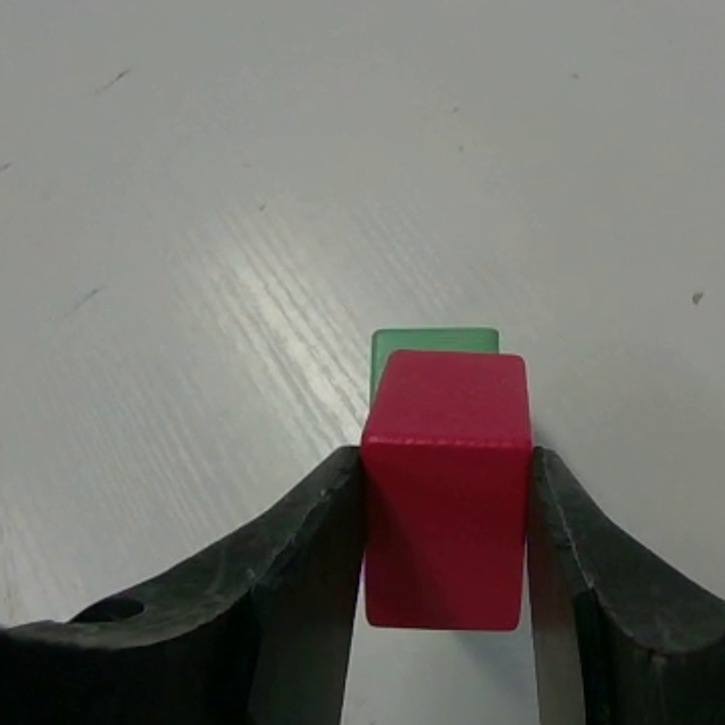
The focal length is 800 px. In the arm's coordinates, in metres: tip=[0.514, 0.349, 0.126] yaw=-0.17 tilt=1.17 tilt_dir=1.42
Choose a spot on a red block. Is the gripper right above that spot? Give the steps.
Red block: at (447, 485)
Spot straight below the gripper: (445, 467)
Offset right in the picture ≈ 0.001 m
Offset up in the picture ≈ -0.005 m
Picture right, in the arm's axes = (cos(yaw), sin(yaw)) = (cos(-0.17), sin(-0.17)) = (0.986, -0.169)
Picture up, in the arm's axes = (-sin(yaw), cos(yaw)) = (0.169, 0.986)
Move = offset right × picture right + offset up × picture up = 0.001 × (0.986, -0.169) + (-0.005) × (0.169, 0.986) = (0.000, -0.005) m
Target = tip + move = (0.514, 0.349) + (0.000, -0.005) = (0.514, 0.344) m
Distance to move = √(0.000² + (-0.005)²) = 0.005 m
Lined up (within 0.02 m)? 0.005 < 0.02, so yes
